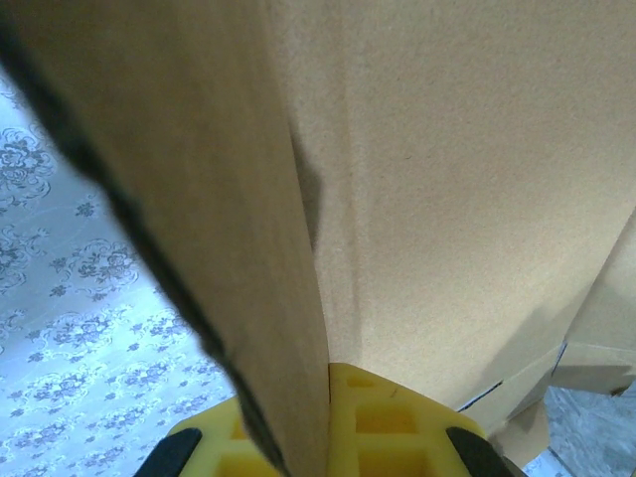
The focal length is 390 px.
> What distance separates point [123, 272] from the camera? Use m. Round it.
It's about 0.36 metres away.
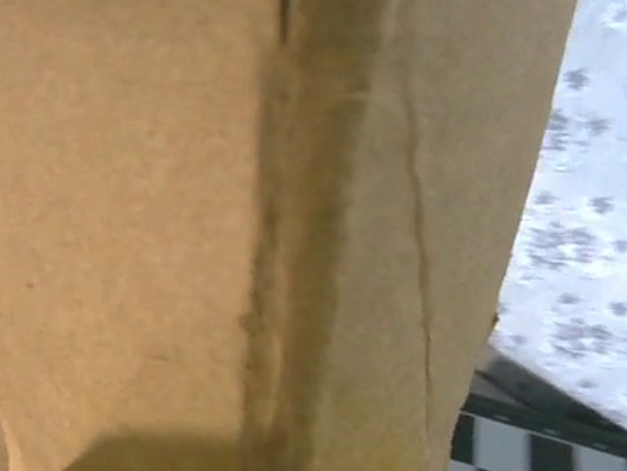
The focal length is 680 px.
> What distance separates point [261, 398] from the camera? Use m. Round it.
It's about 0.06 metres away.
